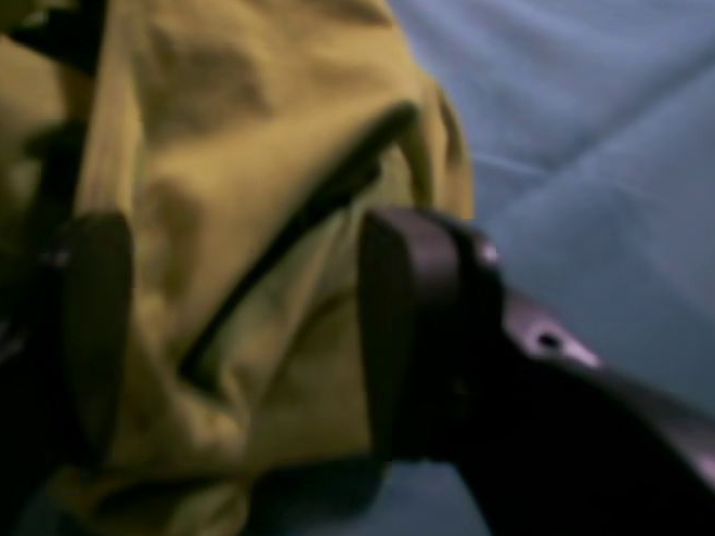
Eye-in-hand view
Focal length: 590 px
Operator: Compute the depth of the teal table located at (644,233) in camera coordinates. Measure in cm. Return JSON.
Robot: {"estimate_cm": 26.8}
Operator: Depth check: which is nearer the camera, the point at (286,507) or the point at (418,9)? Return JSON.
Robot: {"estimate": "point at (286,507)"}
Operator: What margin of depth does the point at (485,33) have over the point at (207,270) in cm? Return JSON.
Robot: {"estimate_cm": 17.0}
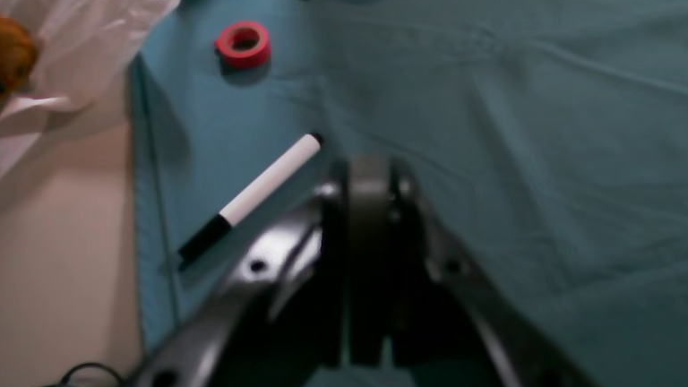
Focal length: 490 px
Operator: Compute the depth of the red tape roll located at (243,43) in camera coordinates. Measure in cm. Return JSON.
Robot: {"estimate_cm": 47.9}
Operator: Depth check: which is nearer the camera, the point at (164,34) or the black-and-white marker located at (250,196)? Return JSON.
Robot: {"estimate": "black-and-white marker located at (250,196)"}
